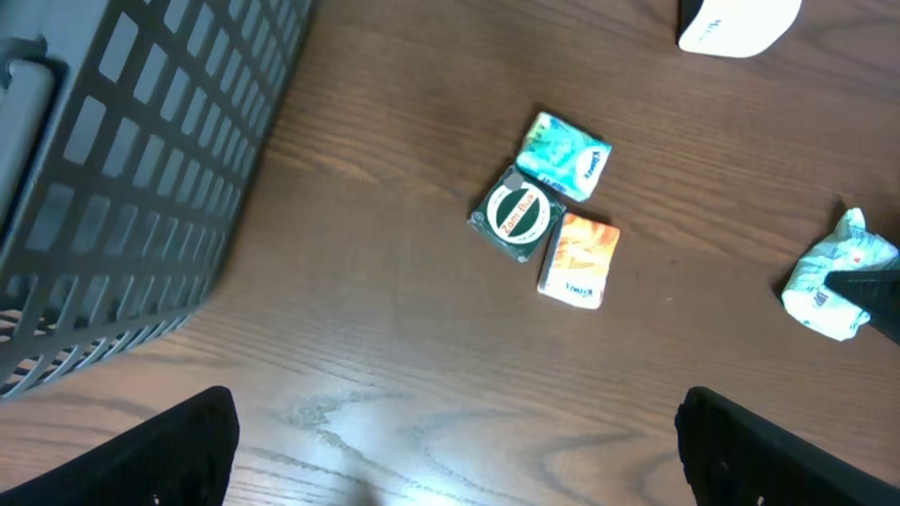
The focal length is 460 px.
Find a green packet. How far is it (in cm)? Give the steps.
Location: (513, 218)
Endpoints: (494, 244), (539, 186)
Size in the image = √((539 − 494)² + (244 − 186)²) = 73 px
True size ≈ 6.5 cm
Distance from the camera = focal length × true size / size in the image = 460 × 6.5 / 73 = 41.0 cm
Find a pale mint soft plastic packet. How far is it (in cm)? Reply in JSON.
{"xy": [854, 250], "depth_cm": 42.6}
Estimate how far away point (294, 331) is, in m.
0.40
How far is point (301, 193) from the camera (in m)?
0.41
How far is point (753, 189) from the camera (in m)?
0.45
